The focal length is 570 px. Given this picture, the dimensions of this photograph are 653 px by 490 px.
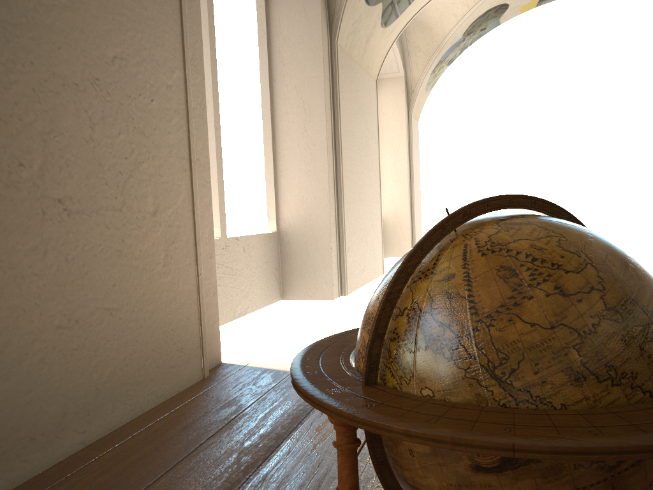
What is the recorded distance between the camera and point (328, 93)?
357 inches

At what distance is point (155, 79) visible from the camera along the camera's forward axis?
14.4ft

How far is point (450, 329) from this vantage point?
1300 millimetres

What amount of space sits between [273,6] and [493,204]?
8.52 metres

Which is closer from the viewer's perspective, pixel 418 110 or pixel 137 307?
pixel 137 307

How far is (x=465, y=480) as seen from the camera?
50.6 inches

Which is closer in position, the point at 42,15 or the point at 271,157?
the point at 42,15

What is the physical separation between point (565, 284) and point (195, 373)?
409cm

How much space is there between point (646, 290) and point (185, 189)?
4016 millimetres

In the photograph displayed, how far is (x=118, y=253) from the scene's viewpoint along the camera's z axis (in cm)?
394

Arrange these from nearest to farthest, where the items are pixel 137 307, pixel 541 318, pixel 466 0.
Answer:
pixel 541 318 < pixel 137 307 < pixel 466 0

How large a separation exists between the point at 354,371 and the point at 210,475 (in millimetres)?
1958

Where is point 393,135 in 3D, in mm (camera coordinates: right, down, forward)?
(1963, -3521, 16499)

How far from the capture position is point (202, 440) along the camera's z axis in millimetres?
3611

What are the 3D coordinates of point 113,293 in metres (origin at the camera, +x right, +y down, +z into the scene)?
(-1.46, 0.25, 3.89)

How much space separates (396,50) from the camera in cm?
1542

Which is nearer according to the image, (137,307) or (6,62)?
(6,62)

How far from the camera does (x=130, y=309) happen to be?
4055 mm

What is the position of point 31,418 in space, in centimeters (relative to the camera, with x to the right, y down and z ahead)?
(-167, 92, 319)

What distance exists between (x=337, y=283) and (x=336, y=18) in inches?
169

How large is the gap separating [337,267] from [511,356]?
26.8 ft

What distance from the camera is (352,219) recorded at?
33.0 ft

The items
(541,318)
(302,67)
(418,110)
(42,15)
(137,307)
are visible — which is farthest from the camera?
(418,110)
